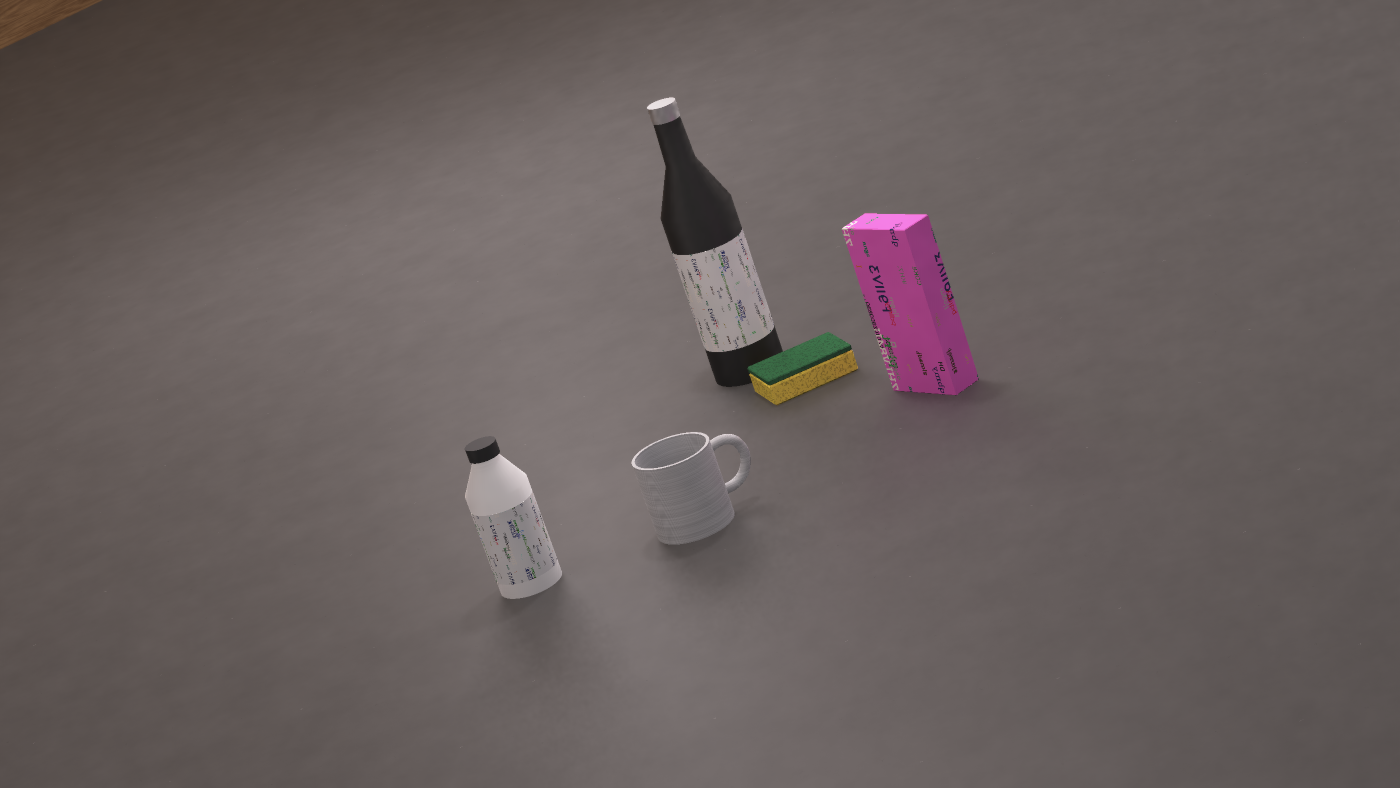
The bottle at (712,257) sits 339 cm from the camera.
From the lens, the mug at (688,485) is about 308 cm away.
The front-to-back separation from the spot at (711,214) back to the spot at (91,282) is 125 cm.
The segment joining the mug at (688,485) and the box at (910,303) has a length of 30 cm.
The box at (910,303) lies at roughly 321 cm from the camera.
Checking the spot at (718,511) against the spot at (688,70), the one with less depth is the spot at (718,511).
